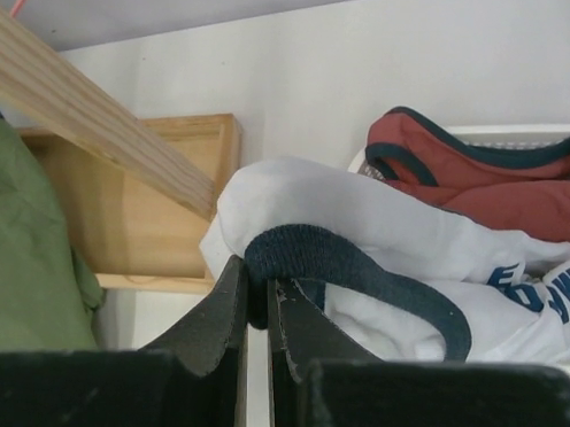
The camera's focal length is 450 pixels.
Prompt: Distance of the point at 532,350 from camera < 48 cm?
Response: yes

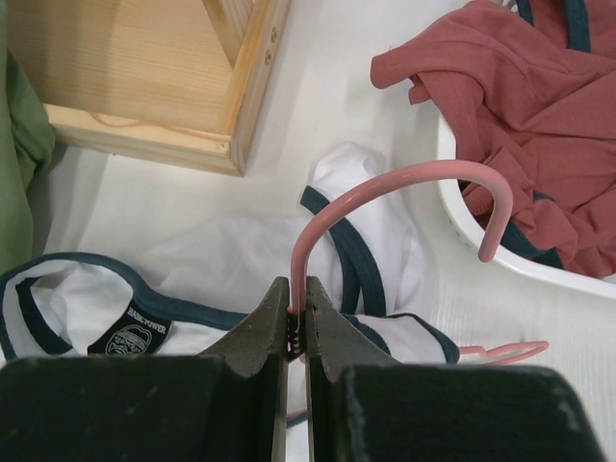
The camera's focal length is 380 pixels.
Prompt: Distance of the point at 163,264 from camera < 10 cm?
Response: no

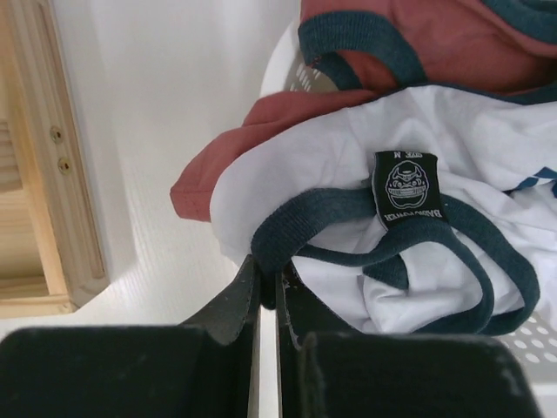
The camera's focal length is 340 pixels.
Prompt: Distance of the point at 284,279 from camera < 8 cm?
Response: no

